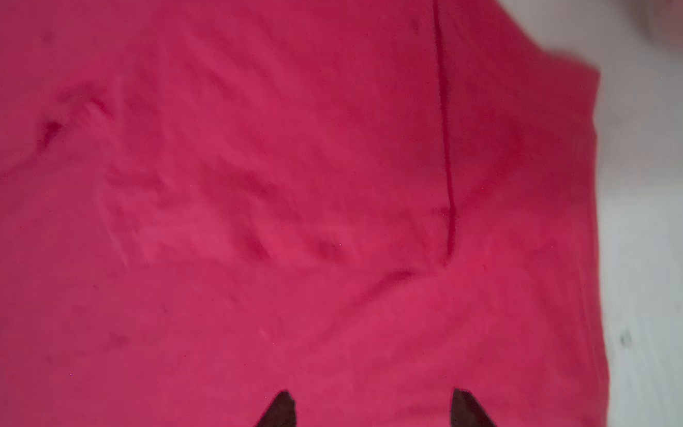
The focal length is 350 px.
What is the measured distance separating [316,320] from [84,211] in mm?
167

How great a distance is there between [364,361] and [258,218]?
92 millimetres

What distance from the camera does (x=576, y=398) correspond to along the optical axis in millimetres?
153

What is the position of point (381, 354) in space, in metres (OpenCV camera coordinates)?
(0.021, 0.069, 0.181)

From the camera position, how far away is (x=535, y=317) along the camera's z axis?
0.508ft

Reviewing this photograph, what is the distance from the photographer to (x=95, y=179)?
0.232 m

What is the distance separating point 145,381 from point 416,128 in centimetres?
22.6

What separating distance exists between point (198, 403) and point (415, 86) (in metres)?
0.216

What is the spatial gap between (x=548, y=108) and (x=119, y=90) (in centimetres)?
23.1

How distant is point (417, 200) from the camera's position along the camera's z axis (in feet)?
0.544

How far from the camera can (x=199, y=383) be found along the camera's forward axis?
223 millimetres

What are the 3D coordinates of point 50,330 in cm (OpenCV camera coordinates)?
(-19.9, 7.6, 26.2)

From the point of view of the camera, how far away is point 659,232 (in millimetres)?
135

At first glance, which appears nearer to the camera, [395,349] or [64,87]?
[395,349]

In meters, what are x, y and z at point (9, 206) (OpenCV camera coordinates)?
(-0.225, -0.005, 0.261)

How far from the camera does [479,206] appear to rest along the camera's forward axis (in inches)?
6.21

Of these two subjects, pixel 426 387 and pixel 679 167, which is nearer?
pixel 679 167

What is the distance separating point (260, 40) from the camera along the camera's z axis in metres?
0.183

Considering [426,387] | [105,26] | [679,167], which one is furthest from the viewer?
[105,26]

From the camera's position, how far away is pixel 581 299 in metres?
0.148

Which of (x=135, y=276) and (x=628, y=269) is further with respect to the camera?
(x=135, y=276)

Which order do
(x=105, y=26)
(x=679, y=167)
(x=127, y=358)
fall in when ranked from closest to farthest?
(x=679, y=167) → (x=105, y=26) → (x=127, y=358)
